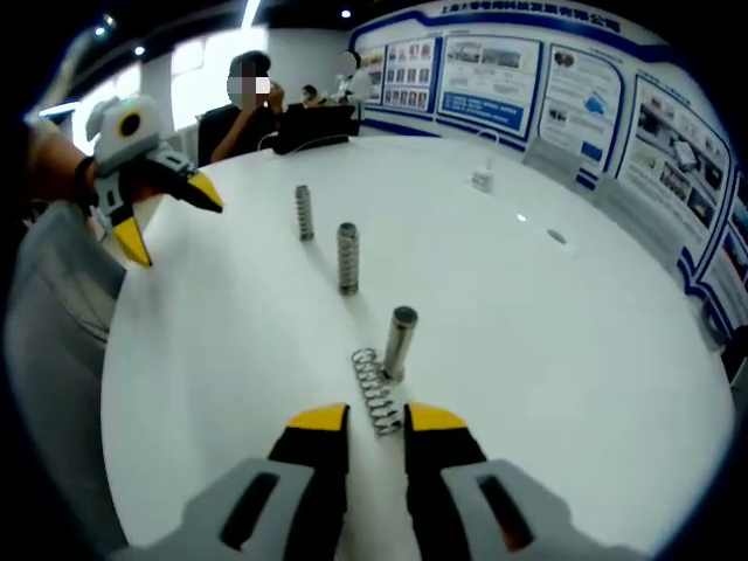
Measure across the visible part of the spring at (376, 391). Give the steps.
Real size ≈ 1.6 cm
Opposite edges: (362, 396), (389, 387)
Size in pixels = sqrt((389 - 362)^2 + (396 - 387)^2) = 28 px
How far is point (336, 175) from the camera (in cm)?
39.8
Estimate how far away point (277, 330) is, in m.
0.163
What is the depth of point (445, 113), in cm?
216.3
